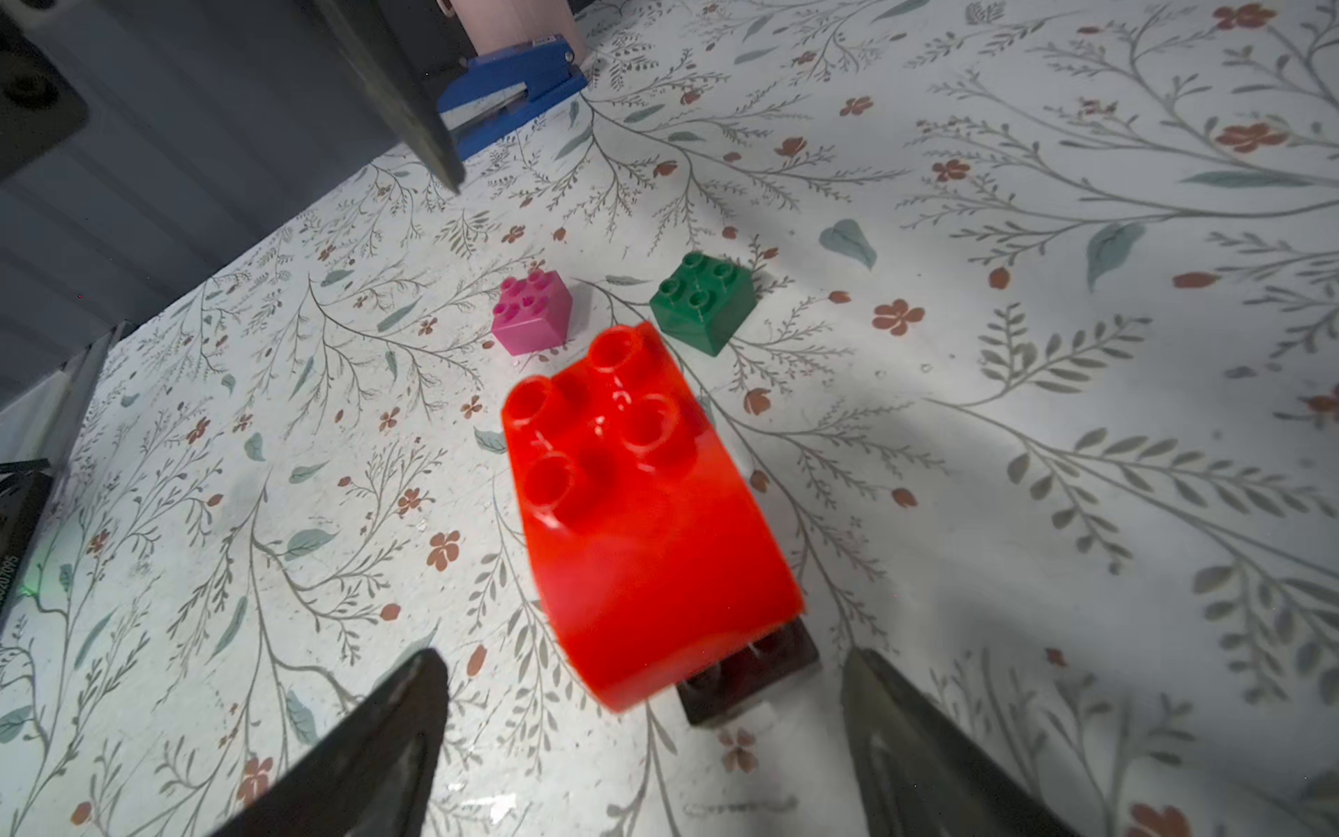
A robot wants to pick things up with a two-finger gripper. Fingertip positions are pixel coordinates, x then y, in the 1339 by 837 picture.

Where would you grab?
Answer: [[517, 581], [790, 439]]

